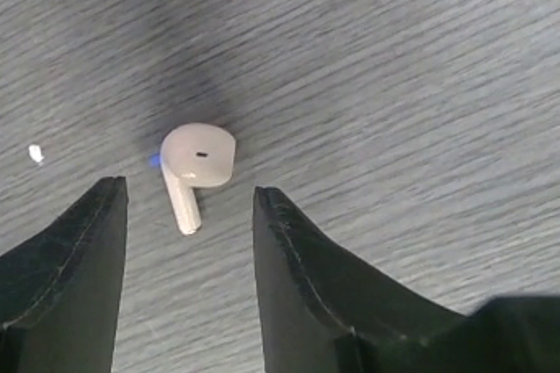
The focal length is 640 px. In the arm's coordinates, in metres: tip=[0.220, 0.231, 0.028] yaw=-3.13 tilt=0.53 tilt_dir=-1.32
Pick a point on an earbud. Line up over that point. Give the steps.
Earbud: pixel (195, 149)
Spot straight below the gripper: (193, 189)
Offset right in the picture: about 0.001 m
Offset up in the picture: about 0.011 m
Picture right, in the arm's axes = (cos(yaw), sin(yaw)) = (cos(-3.13), sin(-3.13)) = (-1.000, -0.012)
Picture up, in the arm's axes = (-sin(yaw), cos(yaw)) = (0.012, -1.000)
Move = offset right * picture right + offset up * picture up = 0.001 * (-1.000, -0.012) + 0.011 * (0.012, -1.000) = (-0.001, -0.011) m
Goal = tip + move = (0.220, 0.231) + (-0.001, -0.011) = (0.219, 0.220) m
Length of the move = sqrt((-0.001)^2 + (-0.011)^2) = 0.011 m
Lined up before the move (within 0.02 m)? 0.011 < 0.02, so yes
